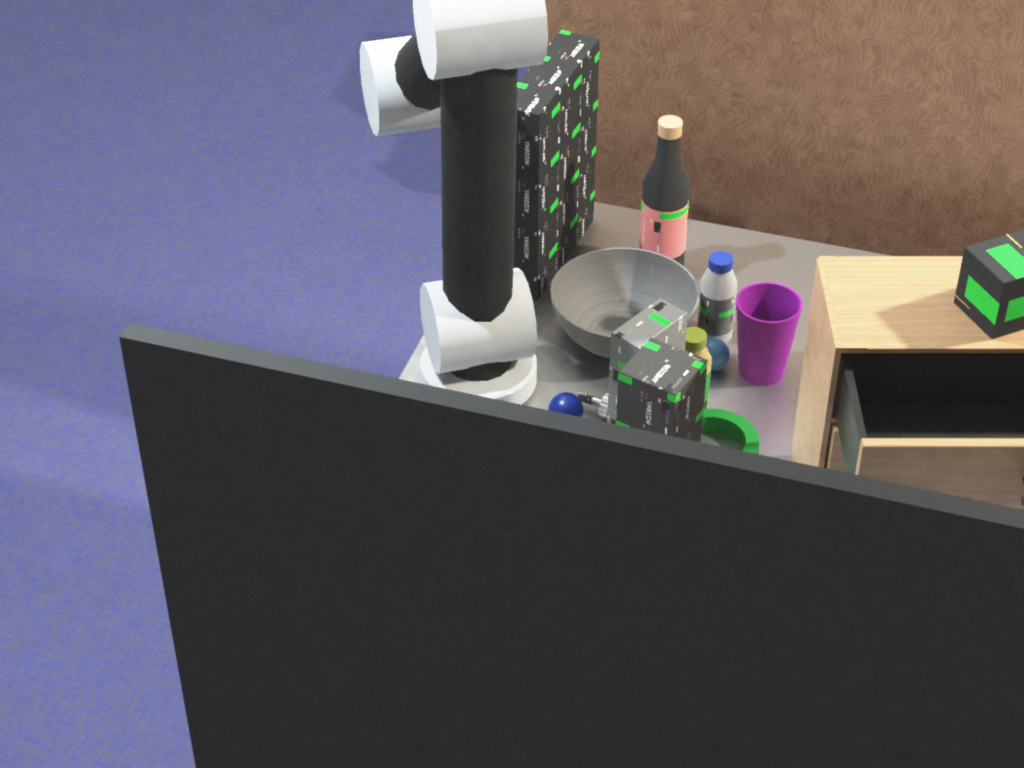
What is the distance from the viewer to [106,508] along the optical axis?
3.317 m

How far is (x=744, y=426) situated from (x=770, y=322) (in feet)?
0.420

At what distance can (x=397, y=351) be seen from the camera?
3.654 metres

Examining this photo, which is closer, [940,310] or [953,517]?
[953,517]

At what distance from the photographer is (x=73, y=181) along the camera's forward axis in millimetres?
4105

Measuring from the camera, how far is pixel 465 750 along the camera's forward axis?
174.5 centimetres

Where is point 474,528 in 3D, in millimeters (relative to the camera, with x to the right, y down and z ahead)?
(-31, 121, 1548)

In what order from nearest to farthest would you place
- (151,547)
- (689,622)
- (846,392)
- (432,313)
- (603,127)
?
(689,622) < (846,392) < (432,313) < (603,127) < (151,547)

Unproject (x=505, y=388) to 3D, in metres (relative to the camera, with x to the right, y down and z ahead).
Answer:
(-0.008, 0.005, 2.212)

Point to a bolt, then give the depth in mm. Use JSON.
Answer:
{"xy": [596, 402], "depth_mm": 2218}

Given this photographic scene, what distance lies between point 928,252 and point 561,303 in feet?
1.974

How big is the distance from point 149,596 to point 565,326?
3.940ft

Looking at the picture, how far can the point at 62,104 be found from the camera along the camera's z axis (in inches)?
171.22

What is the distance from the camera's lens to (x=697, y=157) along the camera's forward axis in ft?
8.629

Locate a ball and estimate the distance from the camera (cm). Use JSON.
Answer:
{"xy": [718, 353], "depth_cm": 226.5}

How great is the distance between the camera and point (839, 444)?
1.937m

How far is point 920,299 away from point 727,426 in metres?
0.343

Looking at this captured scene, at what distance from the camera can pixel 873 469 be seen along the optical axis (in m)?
1.788

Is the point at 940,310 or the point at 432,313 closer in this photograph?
the point at 940,310
